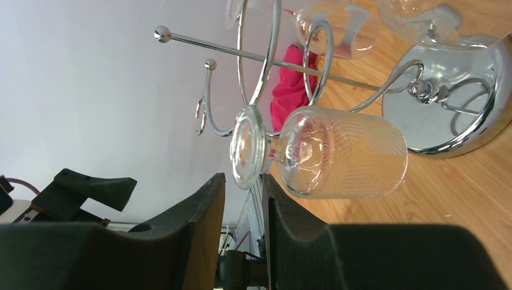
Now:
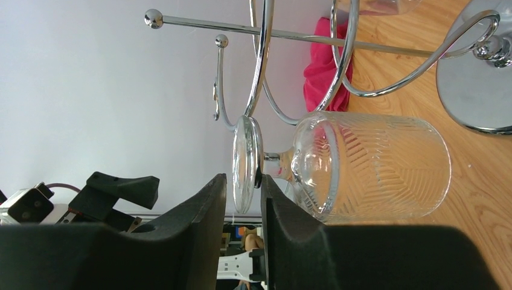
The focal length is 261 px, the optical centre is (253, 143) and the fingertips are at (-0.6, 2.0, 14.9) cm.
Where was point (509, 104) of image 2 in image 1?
[431, 131]
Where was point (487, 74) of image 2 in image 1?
[417, 107]
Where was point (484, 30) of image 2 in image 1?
[414, 73]
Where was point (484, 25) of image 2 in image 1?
[414, 69]
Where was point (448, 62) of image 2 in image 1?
[391, 97]
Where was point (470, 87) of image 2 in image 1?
[406, 117]
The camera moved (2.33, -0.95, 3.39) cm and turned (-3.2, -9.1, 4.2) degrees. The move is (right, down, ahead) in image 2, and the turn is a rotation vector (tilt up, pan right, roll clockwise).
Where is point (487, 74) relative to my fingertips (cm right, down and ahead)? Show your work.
Match in image 1: (417, 107)
Lens distortion: small
With the camera's turn undone = (417, 107) rotated by (3.2, 9.1, -4.2) degrees = (480, 71)
Shift in x = 480 − 487 = -7 px, too small to triangulate
Depth ≈ 22.6 cm
Right of the camera ≈ 20.6 cm
Down from the camera ≈ -6.1 cm
Offset = (right, down, depth) − fingertips = (20.6, -6.1, 22.6) − (-0.6, 2.0, 14.9) = (21.2, -8.1, 7.7) cm
Is that point where the fingertips would close? no
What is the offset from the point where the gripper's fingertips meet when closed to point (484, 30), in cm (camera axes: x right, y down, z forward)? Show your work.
Match in image 1: (414, 73)
Lens distortion: small
With the camera's turn undone = (414, 73) rotated by (3.2, 9.1, -4.2) degrees = (475, 32)
Shift in x = 475 − 484 = -9 px, too small to triangulate
Depth ≈ 22.3 cm
Right of the camera ≈ 20.0 cm
Down from the camera ≈ -9.8 cm
Offset = (right, down, depth) − fingertips = (20.0, -9.8, 22.3) − (-0.6, 2.0, 14.9) = (20.6, -11.8, 7.4) cm
Is that point where the fingertips would close? no
